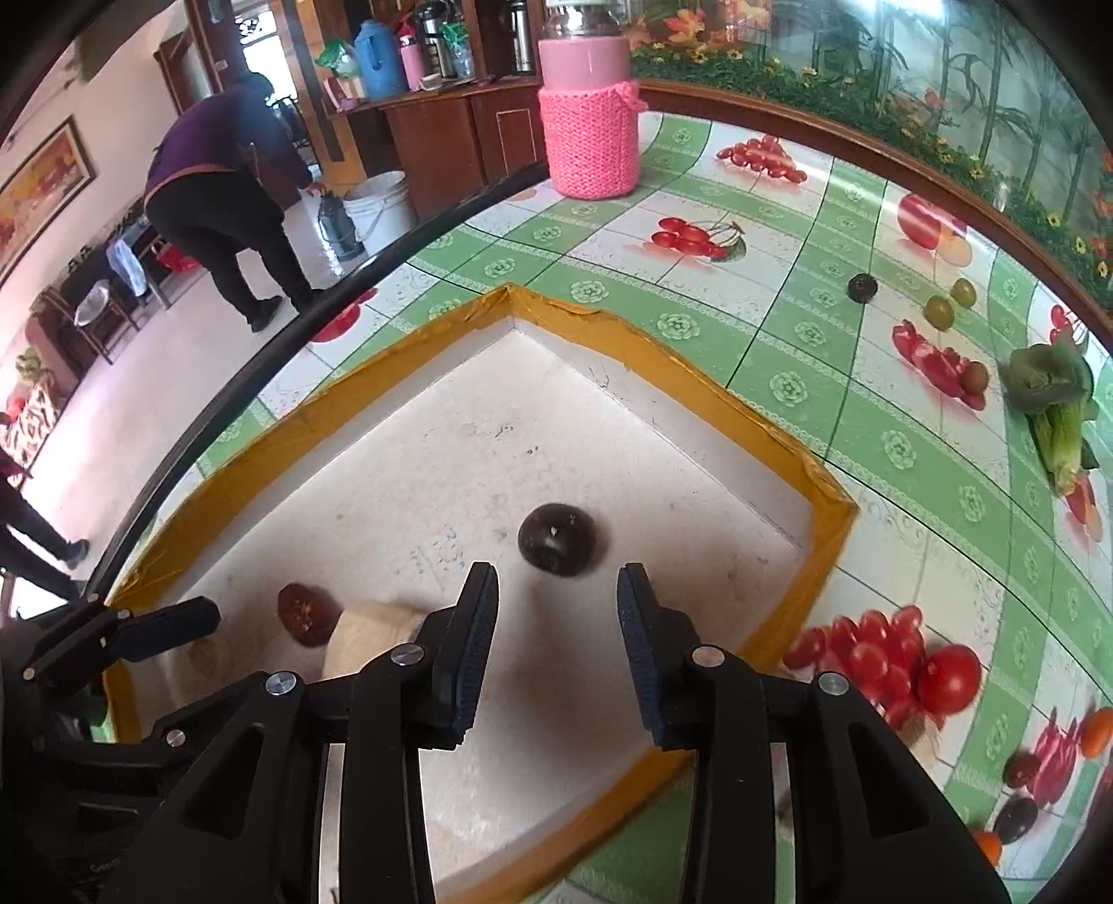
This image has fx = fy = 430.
Operator: Grasp planning: width of the black wrinkly fruit at (554, 535)?
Robot: Looks like 0.027 metres.
